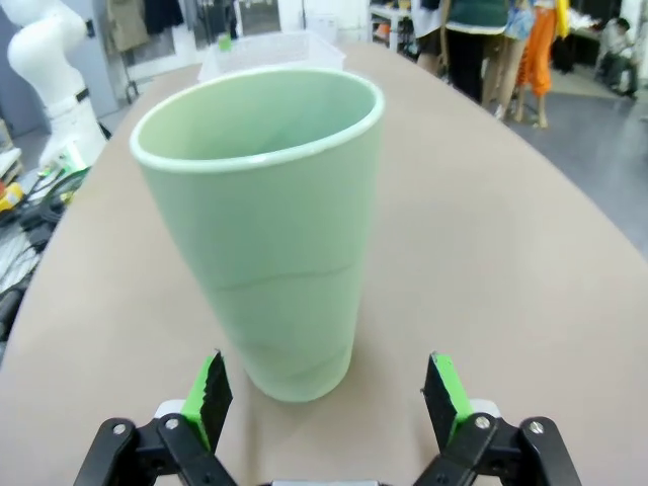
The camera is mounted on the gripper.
would the cup be more than 10 cm across
Return a boolean.
Answer:
False
